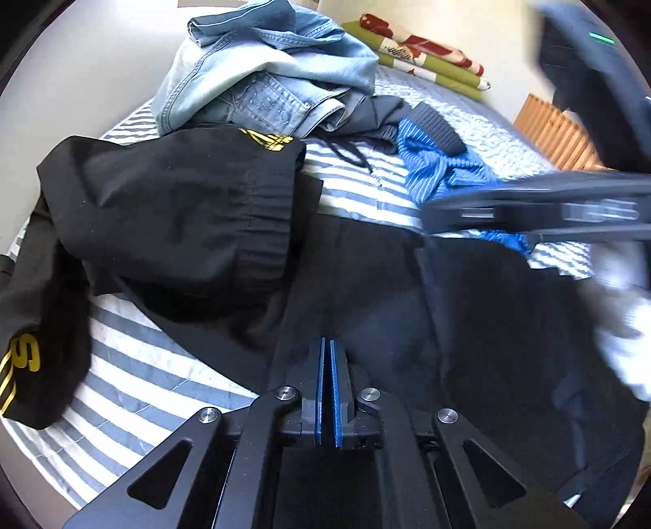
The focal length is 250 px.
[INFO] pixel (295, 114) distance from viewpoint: 210 mm
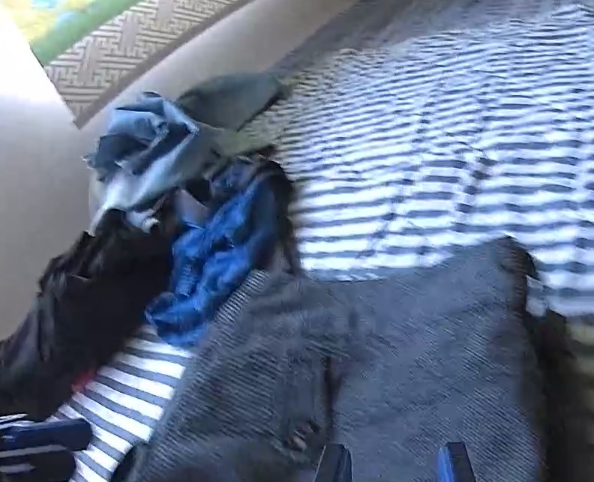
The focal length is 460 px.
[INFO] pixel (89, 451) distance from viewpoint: 404 mm
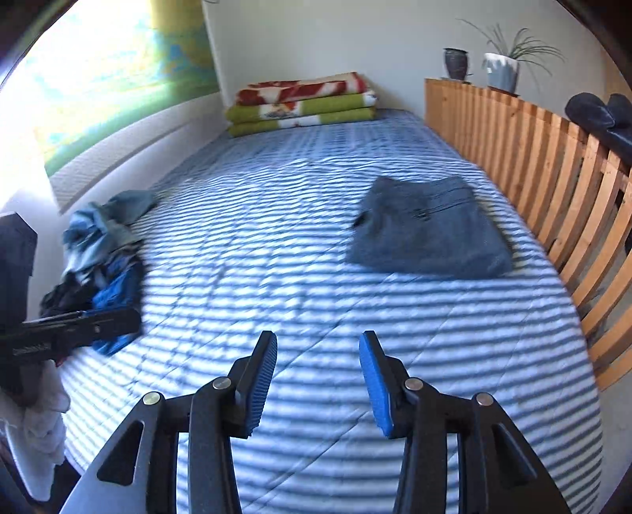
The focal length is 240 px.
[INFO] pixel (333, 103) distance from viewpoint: 1081 mm
